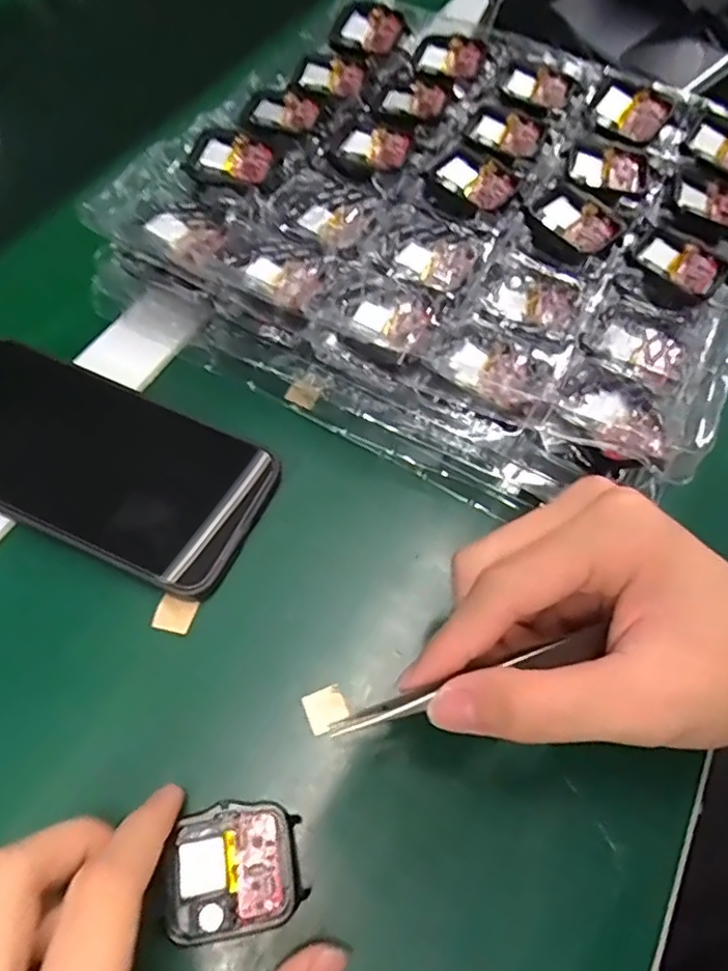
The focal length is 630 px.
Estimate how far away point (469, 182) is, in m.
0.322
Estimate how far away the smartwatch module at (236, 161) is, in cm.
32.5
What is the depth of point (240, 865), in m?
0.208
